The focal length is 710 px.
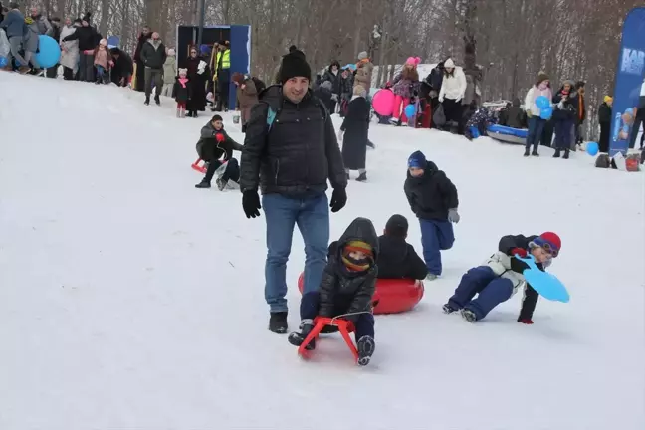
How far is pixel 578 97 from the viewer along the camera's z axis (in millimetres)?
16062

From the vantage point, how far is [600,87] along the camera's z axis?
32656 millimetres

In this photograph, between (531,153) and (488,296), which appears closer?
(488,296)

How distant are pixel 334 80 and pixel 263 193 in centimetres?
1373

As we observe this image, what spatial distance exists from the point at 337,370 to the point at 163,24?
28.1 meters

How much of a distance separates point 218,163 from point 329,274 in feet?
20.1

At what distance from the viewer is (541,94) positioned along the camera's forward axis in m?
14.3

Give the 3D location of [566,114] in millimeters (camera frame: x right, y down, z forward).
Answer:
(5012, -2052, 14633)

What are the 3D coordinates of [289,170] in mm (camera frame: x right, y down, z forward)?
(-197, -261, 4211)

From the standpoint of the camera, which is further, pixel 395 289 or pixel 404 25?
pixel 404 25

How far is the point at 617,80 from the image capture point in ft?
47.5

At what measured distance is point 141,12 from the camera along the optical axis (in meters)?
35.2

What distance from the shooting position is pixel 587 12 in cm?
3070

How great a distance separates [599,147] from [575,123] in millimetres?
1537

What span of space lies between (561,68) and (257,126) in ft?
103

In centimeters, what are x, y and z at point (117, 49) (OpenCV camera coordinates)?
(-535, -433, 1866)

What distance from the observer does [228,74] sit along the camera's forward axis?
17.2 meters

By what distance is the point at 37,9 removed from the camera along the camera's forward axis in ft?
55.6

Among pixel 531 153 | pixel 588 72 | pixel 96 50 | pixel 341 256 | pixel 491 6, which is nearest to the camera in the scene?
pixel 341 256

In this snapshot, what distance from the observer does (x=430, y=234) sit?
6.53 metres

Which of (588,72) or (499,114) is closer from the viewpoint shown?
(499,114)

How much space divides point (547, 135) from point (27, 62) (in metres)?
12.0

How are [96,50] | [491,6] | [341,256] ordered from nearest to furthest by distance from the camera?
[341,256], [96,50], [491,6]
